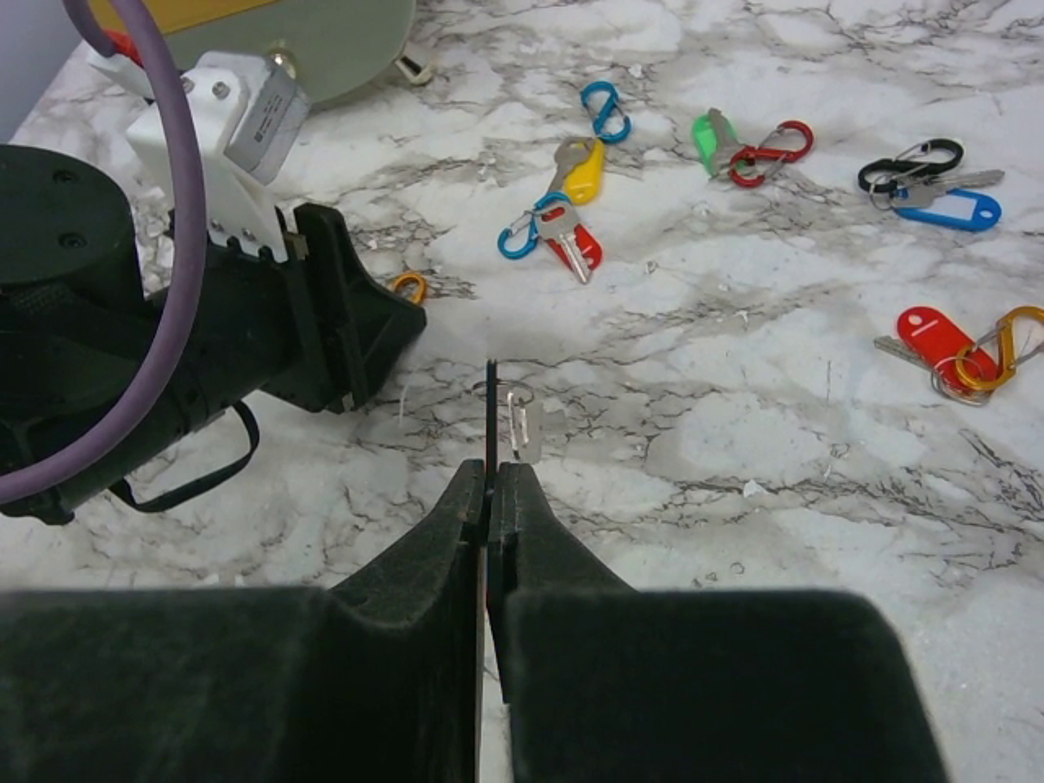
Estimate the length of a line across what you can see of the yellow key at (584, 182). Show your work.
Real size ≈ 3.3 cm
Edges: (571, 199), (604, 157)
Size in pixels = √((604 − 571)² + (199 − 157)²) = 53 px
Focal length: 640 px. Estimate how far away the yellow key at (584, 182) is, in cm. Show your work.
Depth = focal length × real size ÷ size in pixels = 640 × 3.3 ÷ 53 = 39.8 cm
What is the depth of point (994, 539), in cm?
26.1
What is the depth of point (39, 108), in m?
0.616
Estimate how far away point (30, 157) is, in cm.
18.3
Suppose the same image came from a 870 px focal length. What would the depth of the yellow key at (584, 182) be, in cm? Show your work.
Depth = focal length × real size ÷ size in pixels = 870 × 3.3 ÷ 53 = 54.2 cm
